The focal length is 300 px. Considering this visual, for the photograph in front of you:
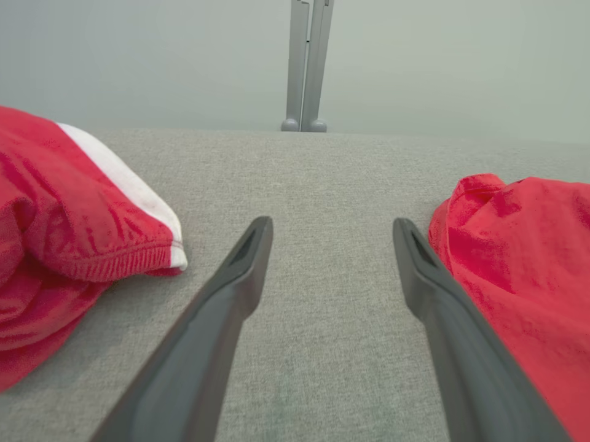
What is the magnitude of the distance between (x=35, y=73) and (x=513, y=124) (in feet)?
3.506

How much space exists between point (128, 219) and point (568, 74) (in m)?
0.966

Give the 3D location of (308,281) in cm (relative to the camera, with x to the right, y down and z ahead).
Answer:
(1.0, 4.2, 21.4)

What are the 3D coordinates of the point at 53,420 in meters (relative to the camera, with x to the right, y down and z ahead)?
(-0.119, 0.099, 0.156)

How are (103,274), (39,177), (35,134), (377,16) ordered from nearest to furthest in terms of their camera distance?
(39,177), (103,274), (35,134), (377,16)

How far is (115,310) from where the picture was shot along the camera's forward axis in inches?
7.64

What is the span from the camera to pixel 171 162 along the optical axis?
0.309 m

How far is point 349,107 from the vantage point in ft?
2.186

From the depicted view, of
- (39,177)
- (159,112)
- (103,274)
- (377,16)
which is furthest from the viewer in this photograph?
(159,112)

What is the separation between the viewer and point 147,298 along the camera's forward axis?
0.200 m

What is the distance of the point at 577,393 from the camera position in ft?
0.542

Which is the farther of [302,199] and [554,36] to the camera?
[554,36]

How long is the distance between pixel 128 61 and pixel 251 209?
1.634 ft

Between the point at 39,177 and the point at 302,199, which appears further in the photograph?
the point at 302,199

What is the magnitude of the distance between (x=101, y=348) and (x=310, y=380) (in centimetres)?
11.9

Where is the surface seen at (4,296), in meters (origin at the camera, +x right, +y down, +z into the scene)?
(-0.117, 0.031, 0.128)

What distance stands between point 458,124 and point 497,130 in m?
0.126

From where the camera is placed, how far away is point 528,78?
649 mm

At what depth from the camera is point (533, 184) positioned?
0.221 meters

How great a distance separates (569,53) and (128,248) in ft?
3.098

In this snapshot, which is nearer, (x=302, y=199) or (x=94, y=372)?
(x=94, y=372)

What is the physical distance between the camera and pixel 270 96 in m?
0.636

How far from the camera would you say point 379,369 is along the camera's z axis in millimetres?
176
